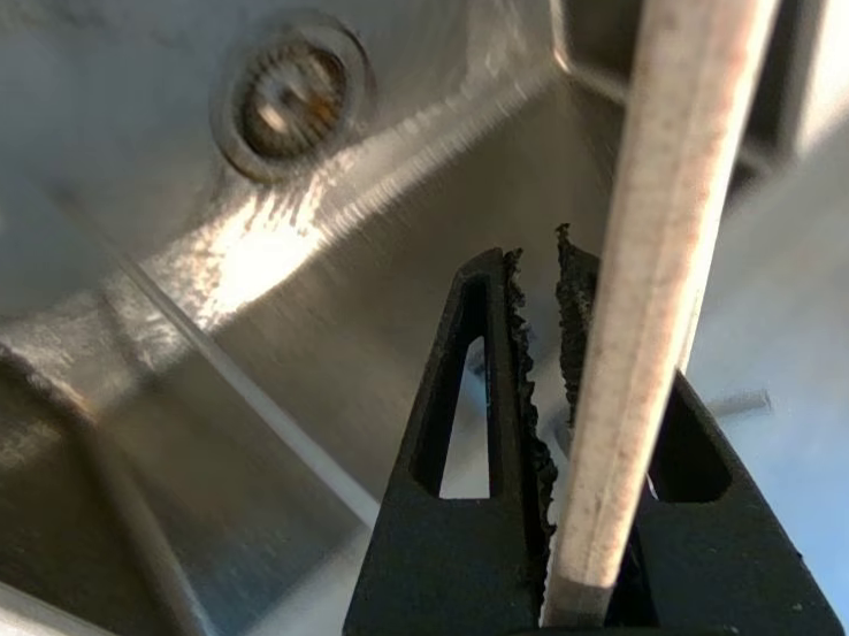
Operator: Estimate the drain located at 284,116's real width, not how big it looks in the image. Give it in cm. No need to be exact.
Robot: 12 centimetres
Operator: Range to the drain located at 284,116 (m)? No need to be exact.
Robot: 0.49 metres
